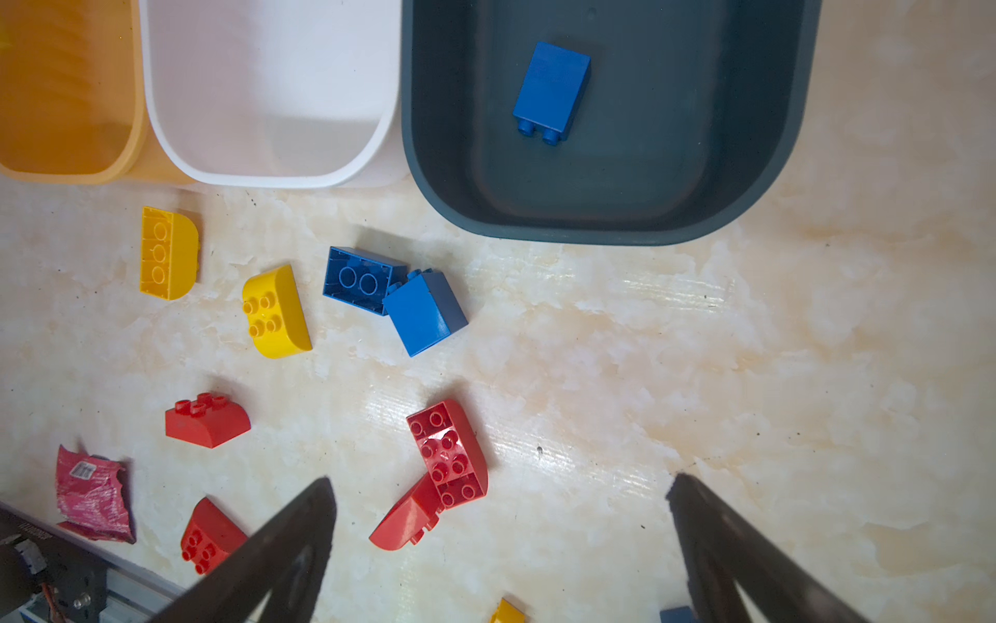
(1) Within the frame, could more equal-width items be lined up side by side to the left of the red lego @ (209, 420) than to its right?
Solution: no
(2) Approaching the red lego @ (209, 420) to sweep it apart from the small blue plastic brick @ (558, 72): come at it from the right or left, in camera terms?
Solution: right
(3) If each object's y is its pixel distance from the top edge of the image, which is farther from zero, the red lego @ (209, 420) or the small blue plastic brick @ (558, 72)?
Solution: the red lego
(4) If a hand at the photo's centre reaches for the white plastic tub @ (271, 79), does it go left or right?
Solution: left
